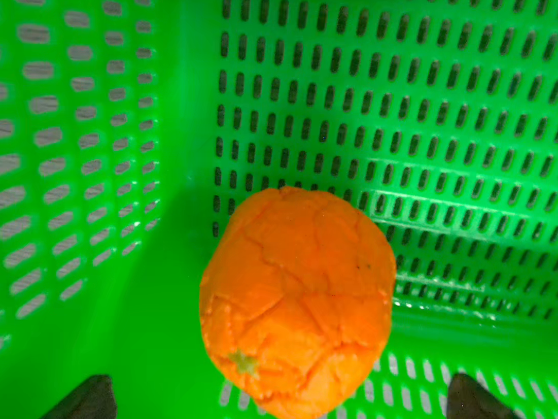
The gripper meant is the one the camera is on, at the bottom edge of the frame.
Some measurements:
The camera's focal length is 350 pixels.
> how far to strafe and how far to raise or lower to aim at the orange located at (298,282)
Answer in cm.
0.7 centimeters to the right; 3.1 centimeters up
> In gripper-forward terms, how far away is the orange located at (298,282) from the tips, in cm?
approximately 0.8 centimeters
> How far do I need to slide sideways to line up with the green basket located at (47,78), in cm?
5.2 centimeters to the left
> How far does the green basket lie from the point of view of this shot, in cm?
approximately 8.0 centimeters
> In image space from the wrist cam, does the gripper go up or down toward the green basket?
up
